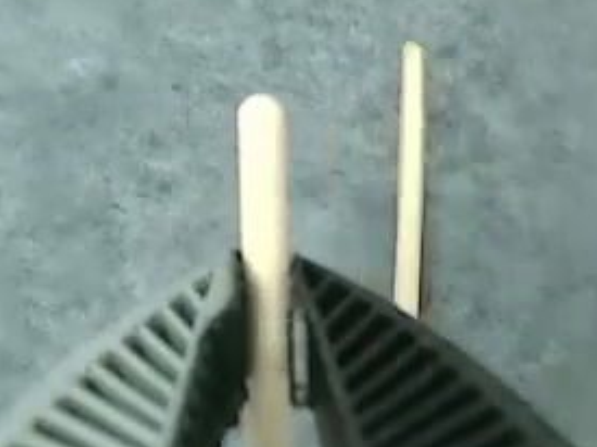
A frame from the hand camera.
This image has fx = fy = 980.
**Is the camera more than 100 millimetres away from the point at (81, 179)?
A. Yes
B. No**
A. Yes

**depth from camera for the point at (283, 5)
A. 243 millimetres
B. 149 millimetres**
A. 243 millimetres

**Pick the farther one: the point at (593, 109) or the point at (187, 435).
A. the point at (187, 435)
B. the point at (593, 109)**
B. the point at (593, 109)

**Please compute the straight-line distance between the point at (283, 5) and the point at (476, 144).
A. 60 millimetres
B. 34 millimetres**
A. 60 millimetres

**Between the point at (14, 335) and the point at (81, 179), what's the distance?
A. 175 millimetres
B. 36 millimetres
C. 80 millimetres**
B. 36 millimetres

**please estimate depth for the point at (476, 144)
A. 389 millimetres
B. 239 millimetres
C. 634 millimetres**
B. 239 millimetres

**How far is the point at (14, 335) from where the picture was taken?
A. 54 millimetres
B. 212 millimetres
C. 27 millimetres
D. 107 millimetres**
B. 212 millimetres

